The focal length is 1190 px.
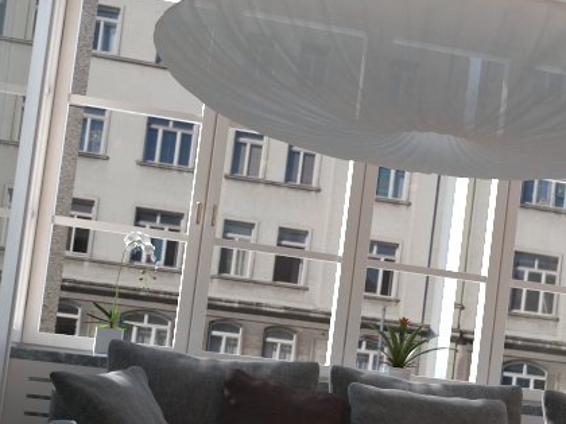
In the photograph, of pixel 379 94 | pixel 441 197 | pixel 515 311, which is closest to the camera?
pixel 379 94

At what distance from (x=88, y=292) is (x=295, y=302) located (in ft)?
34.9

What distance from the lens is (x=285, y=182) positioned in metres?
61.2

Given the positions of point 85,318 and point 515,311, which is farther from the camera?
point 85,318

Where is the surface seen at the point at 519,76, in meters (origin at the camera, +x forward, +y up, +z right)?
(2.52, 0.29, 0.50)

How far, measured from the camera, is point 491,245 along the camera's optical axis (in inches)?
217

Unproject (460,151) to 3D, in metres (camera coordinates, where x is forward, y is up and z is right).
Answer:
(3.20, 0.16, 0.48)

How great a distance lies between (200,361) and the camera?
4723mm

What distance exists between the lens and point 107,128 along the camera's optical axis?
63312 millimetres

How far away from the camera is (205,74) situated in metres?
2.95

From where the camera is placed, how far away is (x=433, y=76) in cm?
257

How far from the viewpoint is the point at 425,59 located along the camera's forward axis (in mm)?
2526

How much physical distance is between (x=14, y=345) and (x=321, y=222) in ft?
182

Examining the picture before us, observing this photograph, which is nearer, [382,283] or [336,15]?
[336,15]

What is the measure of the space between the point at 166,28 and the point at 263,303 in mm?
57710

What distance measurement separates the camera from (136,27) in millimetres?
63655

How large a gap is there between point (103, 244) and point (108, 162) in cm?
422

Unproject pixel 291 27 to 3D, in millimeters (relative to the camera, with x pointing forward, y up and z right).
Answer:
(2576, 386, 22)

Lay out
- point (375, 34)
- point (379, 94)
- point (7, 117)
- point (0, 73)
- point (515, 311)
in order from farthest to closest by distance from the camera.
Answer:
point (515, 311)
point (7, 117)
point (0, 73)
point (379, 94)
point (375, 34)

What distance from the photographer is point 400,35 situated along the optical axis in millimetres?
2482

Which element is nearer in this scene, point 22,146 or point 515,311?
point 22,146

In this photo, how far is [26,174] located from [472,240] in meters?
52.3

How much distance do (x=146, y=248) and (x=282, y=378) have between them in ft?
2.94
